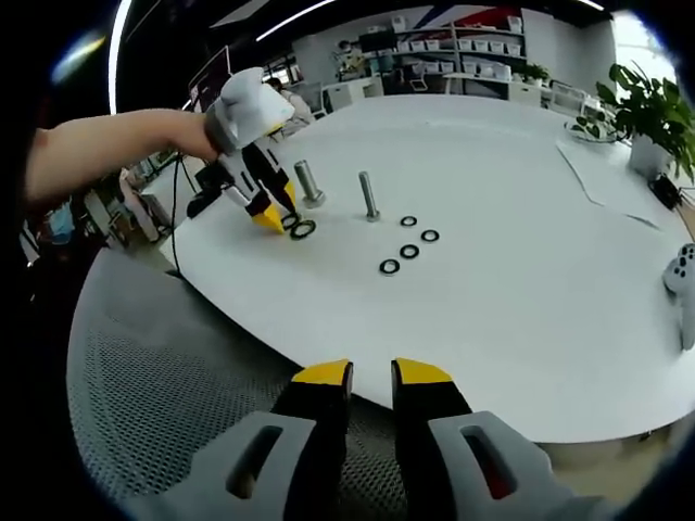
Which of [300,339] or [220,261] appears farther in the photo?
[220,261]

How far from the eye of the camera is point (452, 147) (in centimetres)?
37.8

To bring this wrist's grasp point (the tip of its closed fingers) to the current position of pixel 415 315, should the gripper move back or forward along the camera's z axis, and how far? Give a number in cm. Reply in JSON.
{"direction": "forward", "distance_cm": 5.1}

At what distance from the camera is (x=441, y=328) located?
0.541ft

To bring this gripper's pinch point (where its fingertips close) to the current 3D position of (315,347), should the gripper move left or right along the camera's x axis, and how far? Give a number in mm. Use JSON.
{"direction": "left", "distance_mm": 48}

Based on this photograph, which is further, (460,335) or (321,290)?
(321,290)

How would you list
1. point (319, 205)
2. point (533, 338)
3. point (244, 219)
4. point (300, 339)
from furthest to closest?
point (244, 219)
point (319, 205)
point (300, 339)
point (533, 338)

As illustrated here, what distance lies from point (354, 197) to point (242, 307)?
0.208 metres

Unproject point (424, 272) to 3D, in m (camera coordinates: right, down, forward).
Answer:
(0.059, 0.011, 0.204)

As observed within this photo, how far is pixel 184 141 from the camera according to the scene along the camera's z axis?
0.570 feet

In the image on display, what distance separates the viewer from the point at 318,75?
10.037 feet

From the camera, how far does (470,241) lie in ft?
0.709

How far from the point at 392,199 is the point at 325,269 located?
133 mm

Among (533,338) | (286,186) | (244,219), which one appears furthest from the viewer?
(244,219)

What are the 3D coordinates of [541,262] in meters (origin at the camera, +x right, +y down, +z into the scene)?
(0.181, 0.002, 0.176)

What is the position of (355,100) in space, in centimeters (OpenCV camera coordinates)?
(-6.1, -237.6, 280.5)

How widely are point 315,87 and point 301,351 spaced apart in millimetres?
3363

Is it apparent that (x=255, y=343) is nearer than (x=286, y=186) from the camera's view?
Yes

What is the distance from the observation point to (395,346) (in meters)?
0.164

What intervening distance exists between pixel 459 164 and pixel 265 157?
0.293m

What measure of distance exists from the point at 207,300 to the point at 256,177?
0.576 feet

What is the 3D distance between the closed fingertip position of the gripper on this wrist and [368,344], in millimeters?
44

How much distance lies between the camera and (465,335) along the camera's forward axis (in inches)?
6.11

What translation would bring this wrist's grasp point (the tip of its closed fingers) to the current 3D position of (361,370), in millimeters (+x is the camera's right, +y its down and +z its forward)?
(-10, 27, 30)

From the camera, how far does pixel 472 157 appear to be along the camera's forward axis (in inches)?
13.22

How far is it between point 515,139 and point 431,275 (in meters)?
0.441

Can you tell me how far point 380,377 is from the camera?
151mm
